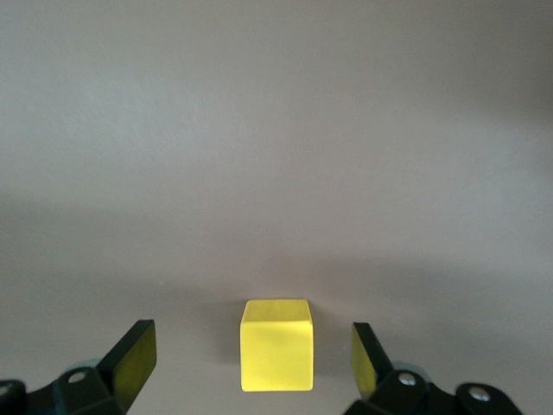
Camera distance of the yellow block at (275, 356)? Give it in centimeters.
22.6

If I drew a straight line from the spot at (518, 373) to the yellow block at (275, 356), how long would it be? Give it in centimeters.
20.4

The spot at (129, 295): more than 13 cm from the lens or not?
yes

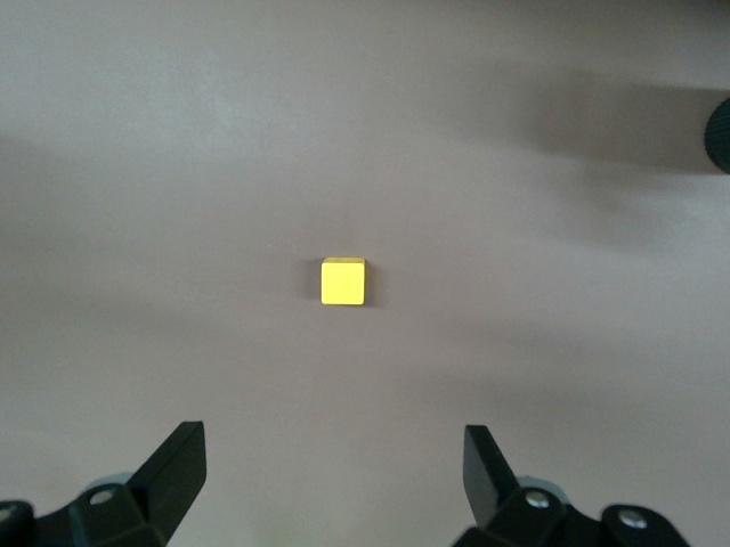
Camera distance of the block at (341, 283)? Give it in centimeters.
51.4

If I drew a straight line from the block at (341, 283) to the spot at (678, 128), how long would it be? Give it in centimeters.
43.9

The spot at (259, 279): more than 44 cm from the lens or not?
yes

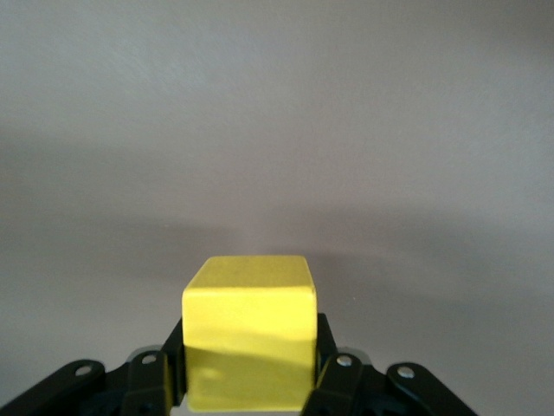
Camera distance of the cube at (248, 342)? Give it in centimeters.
12.5

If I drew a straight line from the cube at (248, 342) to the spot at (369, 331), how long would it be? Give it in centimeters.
17.6

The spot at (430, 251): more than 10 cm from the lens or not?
yes

